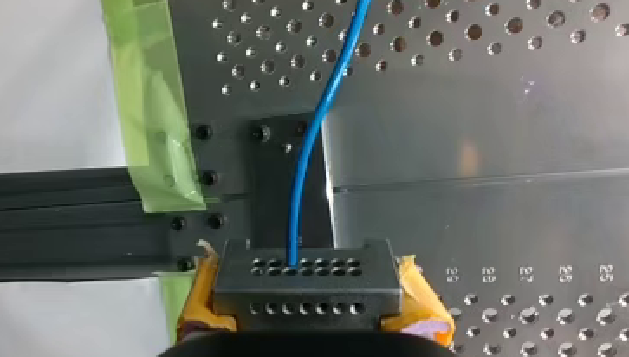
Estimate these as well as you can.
Q: Please determine how far apart the spot at pixel <132, 85> and the spot at pixel <447, 260> are.
A) 14.1 centimetres
B) 23.4 centimetres
A: B
Q: Please determine how far apart the spot at pixel <416, 207> and the spot at pixel <248, 64> are.
A) 43.2 centimetres
B) 24.2 centimetres
C) 77.1 centimetres
D) 13.5 centimetres
A: D
Q: Please determine how far apart the spot at pixel <484, 111> and the spot at pixel <194, 226> are.
A) 9.6 centimetres
B) 4.6 centimetres
C) 20.0 centimetres
D) 2.2 centimetres
A: C
Q: Estimate the camera's range to the spot at pixel <194, 226>.
A) 70.8 centimetres
B) 18.0 centimetres
C) 140.3 centimetres
D) 35.7 centimetres
A: D
Q: The spot at pixel <484, 111> or the spot at pixel <172, 80>, which one's closer?
A) the spot at pixel <484, 111>
B) the spot at pixel <172, 80>
A: A
Q: Is the spot at pixel <132, 85> less than 20 centimetres away from where the picture was taken?
A) No
B) Yes
A: A
Q: From this vantage point, how far off is the spot at pixel <447, 260>?
A) 46.7 centimetres
B) 31.0 centimetres
A: B
